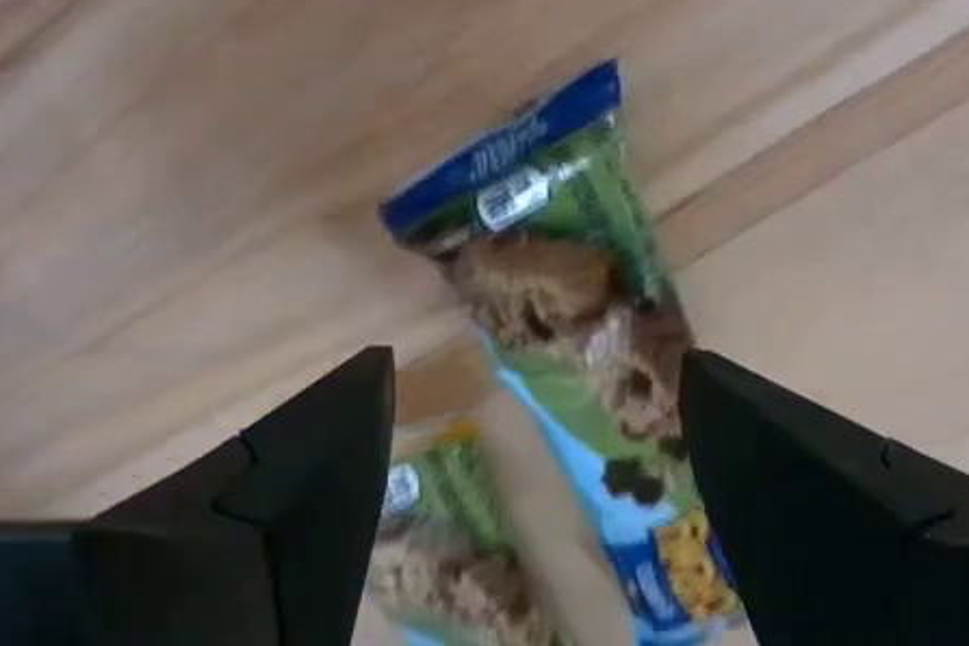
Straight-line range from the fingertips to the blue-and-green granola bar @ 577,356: 0.017 metres.
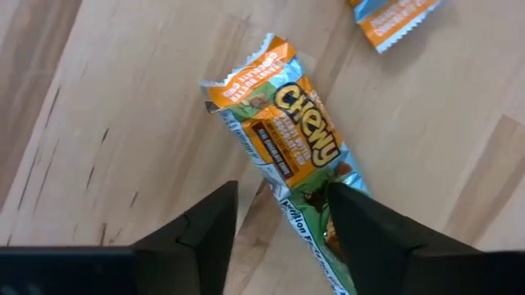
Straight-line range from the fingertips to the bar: 0.025 metres.
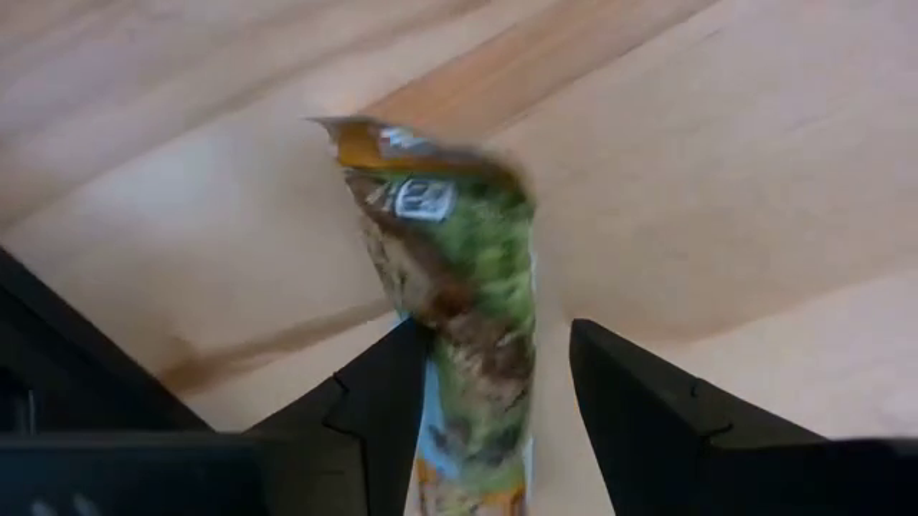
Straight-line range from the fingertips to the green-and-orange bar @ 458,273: 0.024 metres.
